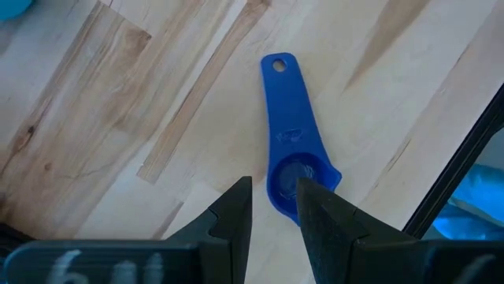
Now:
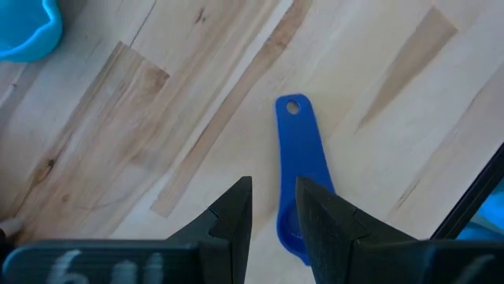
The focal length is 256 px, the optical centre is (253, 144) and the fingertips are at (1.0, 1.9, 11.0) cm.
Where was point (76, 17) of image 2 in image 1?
out of view
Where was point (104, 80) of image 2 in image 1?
[83, 41]
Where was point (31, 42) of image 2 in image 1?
out of view
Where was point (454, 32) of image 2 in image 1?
out of view
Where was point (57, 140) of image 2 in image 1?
[37, 106]
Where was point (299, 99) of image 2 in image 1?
[286, 58]
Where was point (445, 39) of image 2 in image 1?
out of view
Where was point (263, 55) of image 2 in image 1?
[246, 13]
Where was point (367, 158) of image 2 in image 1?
[356, 119]
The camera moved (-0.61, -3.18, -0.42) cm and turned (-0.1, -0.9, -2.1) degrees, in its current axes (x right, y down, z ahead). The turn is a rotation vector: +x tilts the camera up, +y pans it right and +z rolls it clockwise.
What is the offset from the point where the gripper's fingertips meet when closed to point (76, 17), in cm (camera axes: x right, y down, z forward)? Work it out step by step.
Match in image 1: out of view, so can't triangulate
Depth ≈ 18.4 cm
Right of the camera ≈ -12.9 cm
Down from the camera ≈ -9.2 cm
Offset = (right, down, depth) - fingertips = (-12.9, -9.2, 18.4) - (1.0, 1.9, 11.0) = (-13.9, -11.1, 7.4) cm
If I closed now, would that point be between the fingertips? no
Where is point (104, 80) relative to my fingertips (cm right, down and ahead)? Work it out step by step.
Match in image 1: (83, 41)
Lens distortion: small
Corrected for the turn = (83, 41) rotated by (0.1, 0.9, 2.1) degrees = (92, 35)
Shift in y = 35 - 80 = -45 px
Pixels from centre = 35 - 144 = -109 px
Depth = (focal length * move down - pixels from centre * move ahead) / shift = (256 * (-3.18) - (-109) * (-0.42)) / (-45) = (-814.08 - 45.78) / (-45) = -859.86 / (-45) = 19.1 cm
Right of the camera ≈ -11.3 cm
Down from the camera ≈ -4.8 cm
Offset = (right, down, depth) - fingertips = (-11.3, -4.8, 19.1) - (1.0, 1.9, 11.0) = (-12.3, -6.7, 8.1) cm
If I closed now, would that point be between the fingertips? no
